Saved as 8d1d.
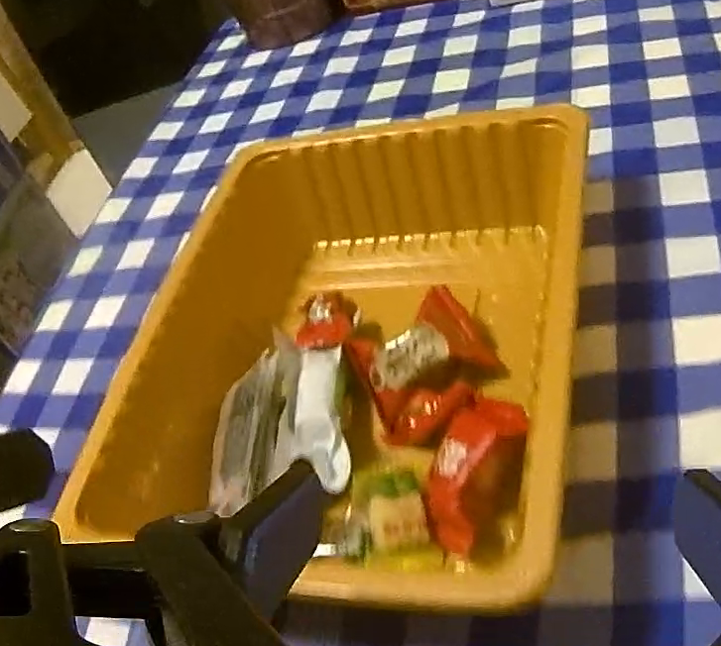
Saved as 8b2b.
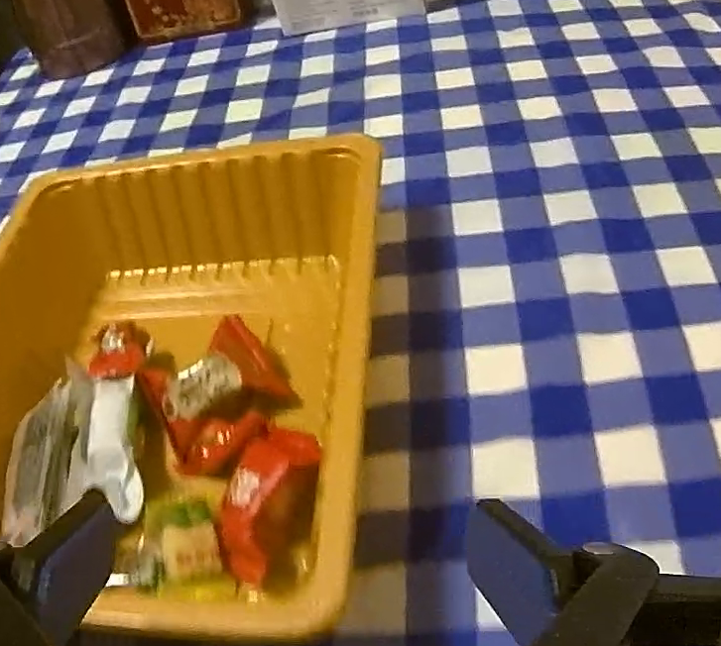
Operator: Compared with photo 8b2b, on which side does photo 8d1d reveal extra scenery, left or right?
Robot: left
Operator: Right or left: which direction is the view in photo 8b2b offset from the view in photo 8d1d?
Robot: right
